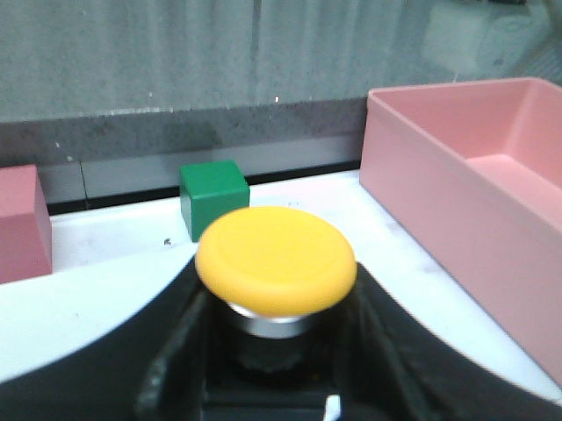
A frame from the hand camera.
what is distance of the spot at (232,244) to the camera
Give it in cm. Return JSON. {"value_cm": 10.4}
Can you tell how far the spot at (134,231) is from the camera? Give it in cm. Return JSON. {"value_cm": 36.2}
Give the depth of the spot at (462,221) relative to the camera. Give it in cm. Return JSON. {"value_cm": 32.1}
